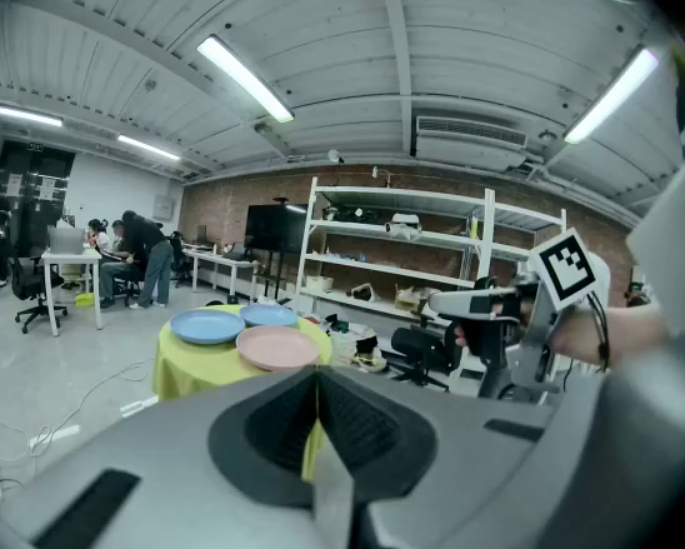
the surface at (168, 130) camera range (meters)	1.91
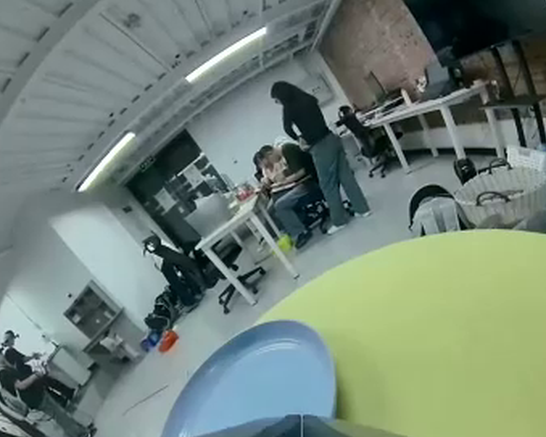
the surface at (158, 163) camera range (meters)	5.13
